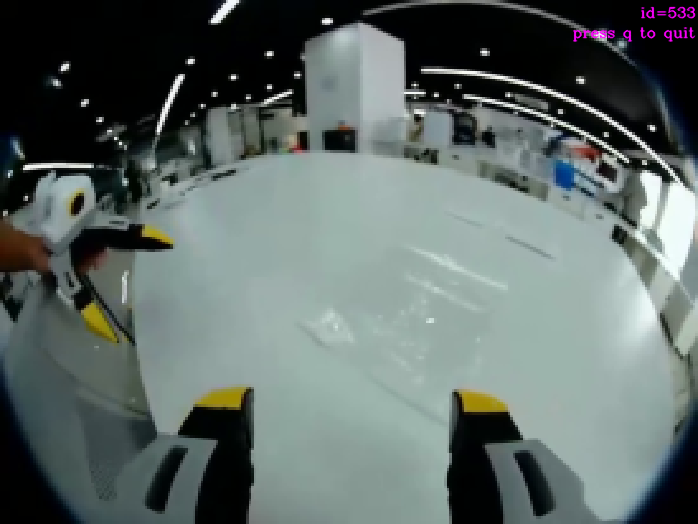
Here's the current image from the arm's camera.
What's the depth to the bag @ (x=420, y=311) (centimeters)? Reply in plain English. The bag @ (x=420, y=311) lies at roughly 26.7 cm from the camera.
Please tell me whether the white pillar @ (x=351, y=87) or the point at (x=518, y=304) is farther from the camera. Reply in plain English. Ranking the white pillar @ (x=351, y=87) and the point at (x=518, y=304) by depth, the farther comes out as the white pillar @ (x=351, y=87).
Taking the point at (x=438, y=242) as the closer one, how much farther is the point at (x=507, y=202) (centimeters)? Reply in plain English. The point at (x=507, y=202) is farther from the camera than the point at (x=438, y=242) by 29.6 cm.
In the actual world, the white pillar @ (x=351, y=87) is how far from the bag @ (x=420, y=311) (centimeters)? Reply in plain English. As the crow flies, the white pillar @ (x=351, y=87) to the bag @ (x=420, y=311) is 211.7 cm.
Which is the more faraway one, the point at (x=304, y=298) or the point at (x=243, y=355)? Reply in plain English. Of the two, the point at (x=304, y=298) and the point at (x=243, y=355), the farther is the point at (x=304, y=298).
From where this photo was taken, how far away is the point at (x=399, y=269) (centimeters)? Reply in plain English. The depth at the point at (x=399, y=269) is 34.1 cm.
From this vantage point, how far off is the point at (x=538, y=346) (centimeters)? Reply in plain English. The distance between the lens and the point at (x=538, y=346) is 20.3 cm.
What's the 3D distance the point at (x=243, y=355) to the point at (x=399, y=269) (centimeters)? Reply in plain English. The vector from the point at (x=243, y=355) to the point at (x=399, y=269) has a length of 24.4 cm.
